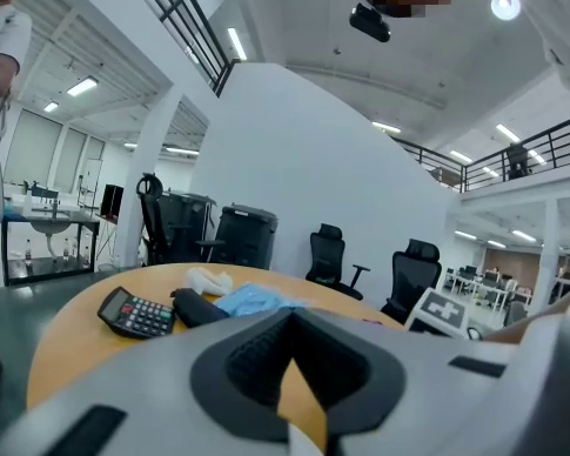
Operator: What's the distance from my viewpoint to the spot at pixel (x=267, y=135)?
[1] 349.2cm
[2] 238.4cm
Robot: 2
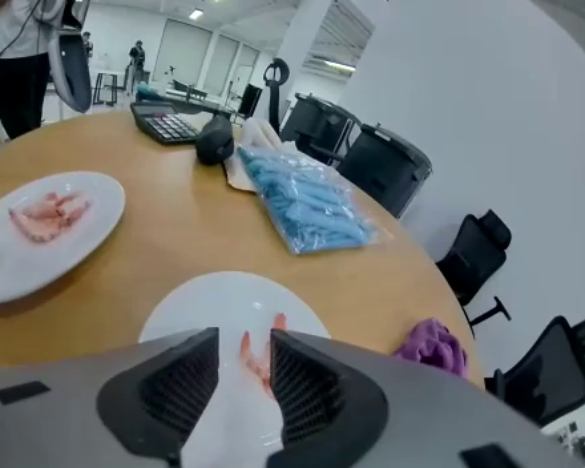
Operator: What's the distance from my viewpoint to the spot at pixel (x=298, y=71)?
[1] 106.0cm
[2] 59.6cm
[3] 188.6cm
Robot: 3
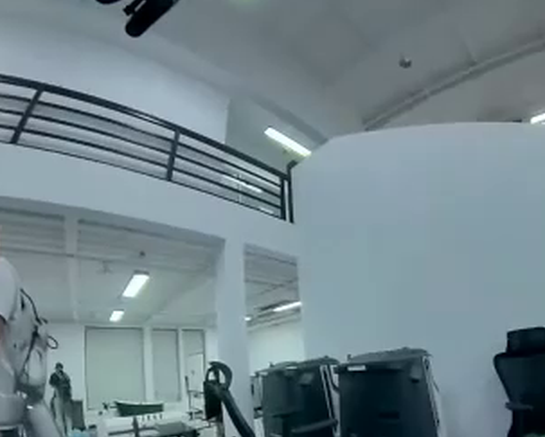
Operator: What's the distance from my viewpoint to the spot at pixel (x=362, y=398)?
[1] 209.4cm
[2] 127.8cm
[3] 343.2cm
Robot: 2
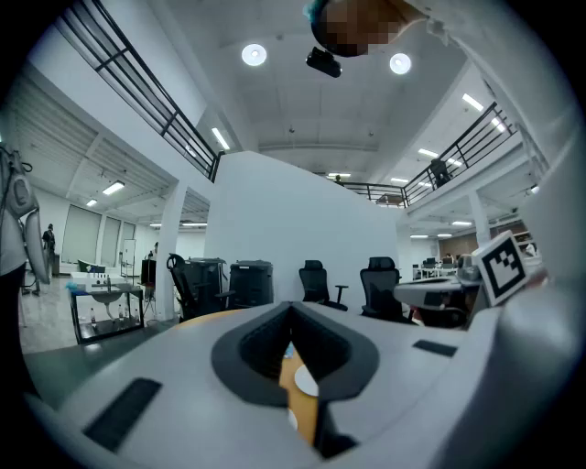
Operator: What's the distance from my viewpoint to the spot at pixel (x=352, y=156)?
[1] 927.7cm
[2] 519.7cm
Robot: 2
